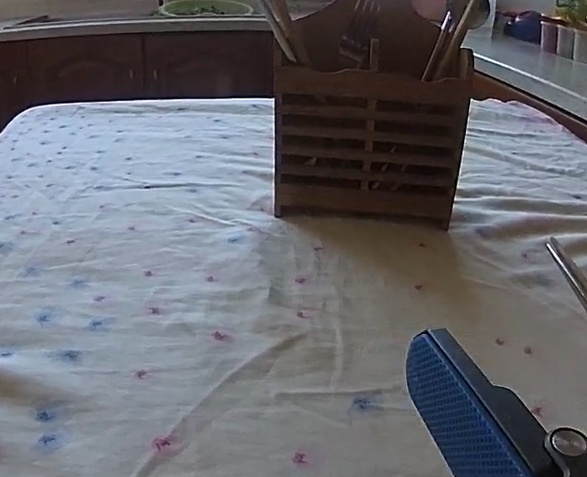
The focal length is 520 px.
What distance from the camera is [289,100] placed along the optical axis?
36.8cm

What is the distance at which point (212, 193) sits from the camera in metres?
0.43

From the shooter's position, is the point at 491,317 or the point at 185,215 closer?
the point at 491,317

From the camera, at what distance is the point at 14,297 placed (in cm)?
27.9

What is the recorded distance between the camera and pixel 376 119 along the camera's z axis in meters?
0.37

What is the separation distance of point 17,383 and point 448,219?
32.3 centimetres

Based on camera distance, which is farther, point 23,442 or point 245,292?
point 245,292

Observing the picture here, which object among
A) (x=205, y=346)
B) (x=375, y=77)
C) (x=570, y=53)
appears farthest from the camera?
(x=570, y=53)

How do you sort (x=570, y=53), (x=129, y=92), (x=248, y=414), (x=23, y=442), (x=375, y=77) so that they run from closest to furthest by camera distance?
(x=23, y=442)
(x=248, y=414)
(x=375, y=77)
(x=570, y=53)
(x=129, y=92)

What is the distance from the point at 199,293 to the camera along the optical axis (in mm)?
306

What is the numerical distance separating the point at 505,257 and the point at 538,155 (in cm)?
27.5

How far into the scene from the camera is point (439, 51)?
38.9cm

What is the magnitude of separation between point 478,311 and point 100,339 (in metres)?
0.22

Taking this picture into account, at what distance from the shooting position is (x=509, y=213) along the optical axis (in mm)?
433

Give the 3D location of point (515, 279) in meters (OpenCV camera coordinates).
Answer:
(0.156, 0.031, 0.340)

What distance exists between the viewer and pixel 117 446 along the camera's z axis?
0.650ft

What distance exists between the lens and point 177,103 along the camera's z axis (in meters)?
0.68

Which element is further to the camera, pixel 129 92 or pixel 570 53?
pixel 129 92

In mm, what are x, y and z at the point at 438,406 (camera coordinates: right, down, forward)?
(32, 35, 103)

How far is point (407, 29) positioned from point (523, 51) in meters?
0.90

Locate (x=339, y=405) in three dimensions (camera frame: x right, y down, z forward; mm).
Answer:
(24, 78, 235)

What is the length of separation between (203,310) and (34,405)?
11.2cm

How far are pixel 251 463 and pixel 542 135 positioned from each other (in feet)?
2.09
